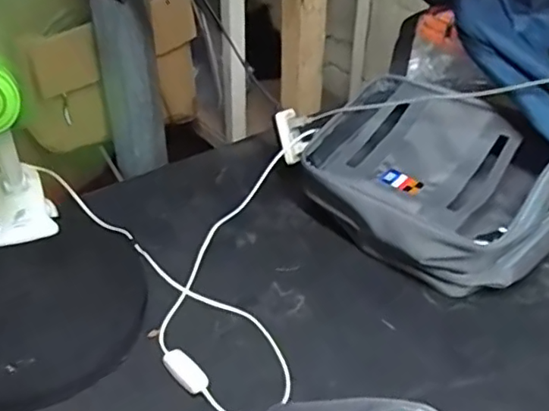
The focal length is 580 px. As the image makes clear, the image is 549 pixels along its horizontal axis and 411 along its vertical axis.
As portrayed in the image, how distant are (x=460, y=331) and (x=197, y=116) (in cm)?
103.5

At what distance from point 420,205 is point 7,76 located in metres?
0.495

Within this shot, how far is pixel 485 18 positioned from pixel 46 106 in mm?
846

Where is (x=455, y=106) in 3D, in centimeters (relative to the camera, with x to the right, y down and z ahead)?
(23.6, -13.1, 80.0)

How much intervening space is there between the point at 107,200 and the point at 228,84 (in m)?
0.746

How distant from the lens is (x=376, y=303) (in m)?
0.712

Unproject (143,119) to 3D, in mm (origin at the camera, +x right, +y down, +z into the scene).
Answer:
(-276, -181, 1206)

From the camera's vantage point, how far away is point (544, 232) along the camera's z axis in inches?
29.55

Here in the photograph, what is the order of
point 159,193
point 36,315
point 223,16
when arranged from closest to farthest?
point 36,315 < point 159,193 < point 223,16

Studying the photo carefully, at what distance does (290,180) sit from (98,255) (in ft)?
1.023

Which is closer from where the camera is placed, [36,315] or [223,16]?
[36,315]

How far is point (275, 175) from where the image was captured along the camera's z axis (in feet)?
2.952

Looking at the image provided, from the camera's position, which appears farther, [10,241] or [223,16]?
[223,16]

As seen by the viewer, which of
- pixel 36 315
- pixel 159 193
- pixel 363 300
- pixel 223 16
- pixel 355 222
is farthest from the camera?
pixel 223 16

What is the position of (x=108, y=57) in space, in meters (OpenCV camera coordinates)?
(-0.328, -0.293, 1.118)

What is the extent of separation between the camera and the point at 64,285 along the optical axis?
0.683 metres

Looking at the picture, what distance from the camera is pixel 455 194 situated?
0.741m

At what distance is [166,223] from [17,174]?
0.215 m

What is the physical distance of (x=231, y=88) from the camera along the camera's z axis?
58.84 inches

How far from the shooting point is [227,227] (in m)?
0.809

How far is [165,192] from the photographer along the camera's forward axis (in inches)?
34.74

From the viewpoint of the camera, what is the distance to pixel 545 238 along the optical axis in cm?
75.8

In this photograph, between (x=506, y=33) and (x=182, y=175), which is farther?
(x=182, y=175)
